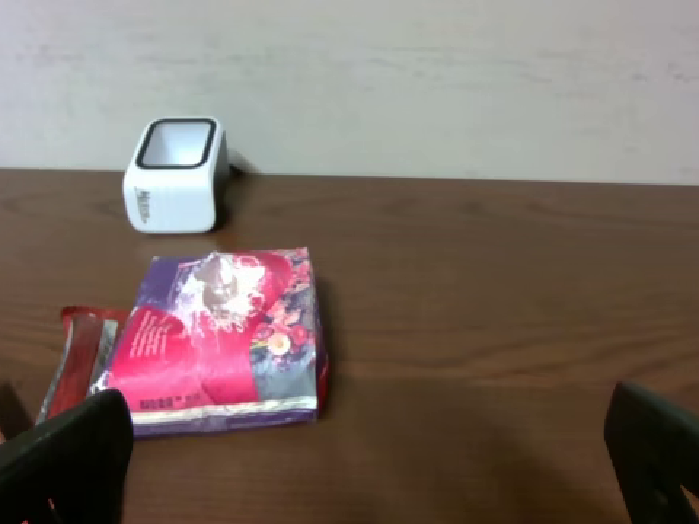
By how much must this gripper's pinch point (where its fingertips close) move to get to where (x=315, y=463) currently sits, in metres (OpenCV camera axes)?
(-0.021, 0.078, 0.170)

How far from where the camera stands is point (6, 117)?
0.599 meters

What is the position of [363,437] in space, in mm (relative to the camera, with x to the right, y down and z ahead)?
(8, 103, 278)

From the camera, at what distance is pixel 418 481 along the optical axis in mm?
254

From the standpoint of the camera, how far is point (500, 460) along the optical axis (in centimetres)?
26.3

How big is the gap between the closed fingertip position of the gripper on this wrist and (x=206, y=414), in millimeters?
193

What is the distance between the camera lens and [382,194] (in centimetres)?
56.4

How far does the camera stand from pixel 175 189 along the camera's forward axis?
1.485 ft

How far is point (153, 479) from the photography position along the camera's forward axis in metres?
0.259

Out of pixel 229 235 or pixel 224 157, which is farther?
pixel 224 157

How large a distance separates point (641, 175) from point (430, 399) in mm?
476

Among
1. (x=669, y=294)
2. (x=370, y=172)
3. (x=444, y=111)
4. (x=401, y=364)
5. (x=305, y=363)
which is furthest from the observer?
(x=370, y=172)

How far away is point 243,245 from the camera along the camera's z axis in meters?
0.467

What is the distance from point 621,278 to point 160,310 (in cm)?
37.6

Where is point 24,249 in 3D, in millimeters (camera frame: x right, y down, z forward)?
(-319, -12, 467)

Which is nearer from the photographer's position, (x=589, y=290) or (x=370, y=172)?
(x=589, y=290)

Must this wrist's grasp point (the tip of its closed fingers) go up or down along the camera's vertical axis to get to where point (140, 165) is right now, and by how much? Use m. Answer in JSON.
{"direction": "up", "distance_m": 0.129}

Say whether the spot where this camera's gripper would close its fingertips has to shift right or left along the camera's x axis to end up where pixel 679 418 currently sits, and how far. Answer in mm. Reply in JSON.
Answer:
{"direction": "right", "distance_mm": 51}

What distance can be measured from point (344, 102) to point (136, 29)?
0.246 meters

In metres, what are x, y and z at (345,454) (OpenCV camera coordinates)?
(-0.002, 0.110, 0.269)

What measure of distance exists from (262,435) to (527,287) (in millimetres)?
251

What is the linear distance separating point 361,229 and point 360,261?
0.062 metres

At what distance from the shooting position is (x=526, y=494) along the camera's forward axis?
24.6cm

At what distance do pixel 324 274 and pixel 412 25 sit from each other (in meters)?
0.299

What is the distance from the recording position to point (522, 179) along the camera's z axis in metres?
0.603

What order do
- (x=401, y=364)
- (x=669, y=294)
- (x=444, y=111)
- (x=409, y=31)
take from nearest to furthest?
(x=401, y=364) < (x=669, y=294) < (x=409, y=31) < (x=444, y=111)

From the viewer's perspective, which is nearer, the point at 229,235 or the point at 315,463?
the point at 315,463
